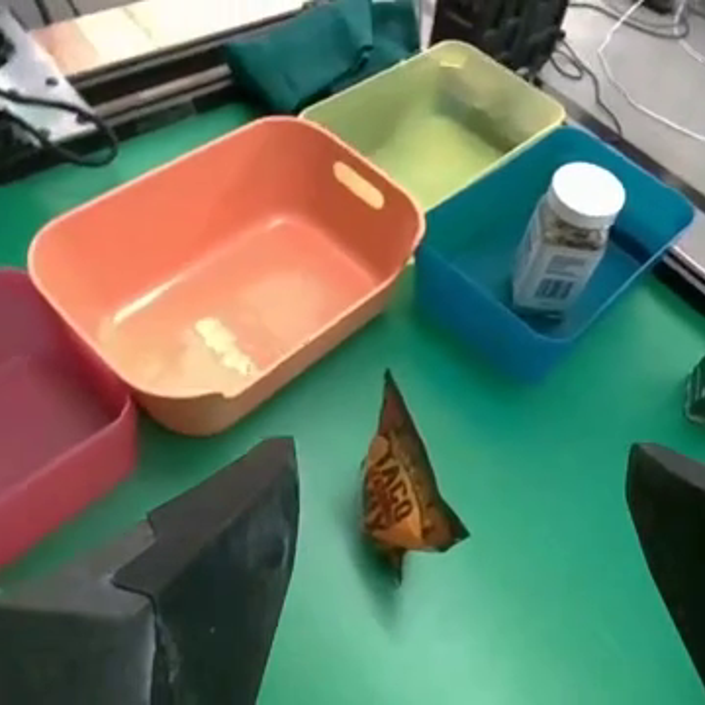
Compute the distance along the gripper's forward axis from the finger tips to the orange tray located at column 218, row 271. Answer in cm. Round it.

About 34 cm, forward only.

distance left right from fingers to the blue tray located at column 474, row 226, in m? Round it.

It comes to 0.04 m right.

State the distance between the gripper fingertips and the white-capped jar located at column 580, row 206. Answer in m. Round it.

Close to 0.30 m.

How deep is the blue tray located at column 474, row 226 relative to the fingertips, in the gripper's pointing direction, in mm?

Still 393 mm.

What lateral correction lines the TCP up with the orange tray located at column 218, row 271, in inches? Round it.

Just about 6 in left.

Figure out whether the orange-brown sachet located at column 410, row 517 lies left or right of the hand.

Left, no doubt.

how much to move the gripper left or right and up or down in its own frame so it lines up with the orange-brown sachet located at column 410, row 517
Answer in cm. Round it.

The gripper should go 1 cm left and 11 cm down.

